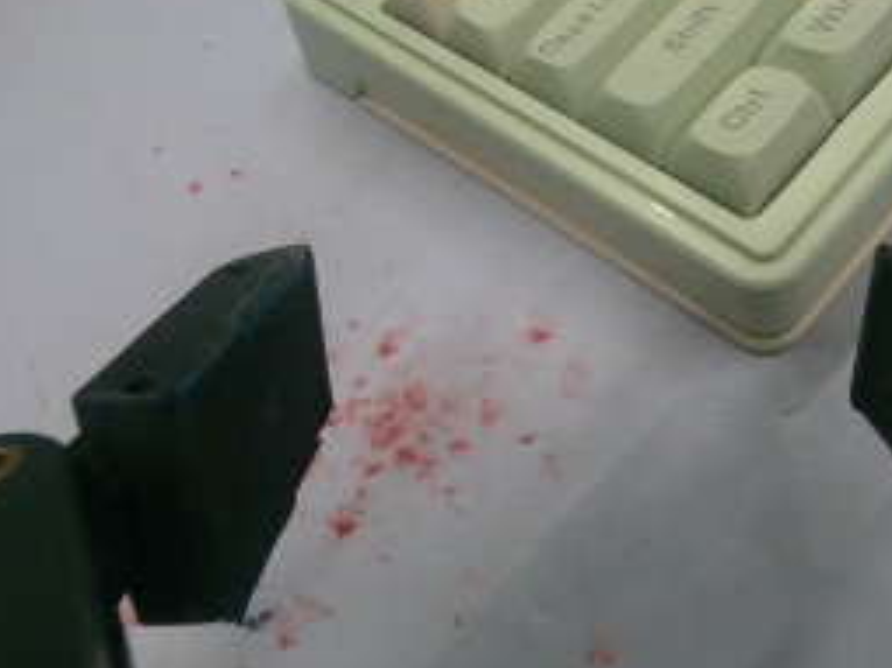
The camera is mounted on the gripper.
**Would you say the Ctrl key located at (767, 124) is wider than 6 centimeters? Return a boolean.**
False

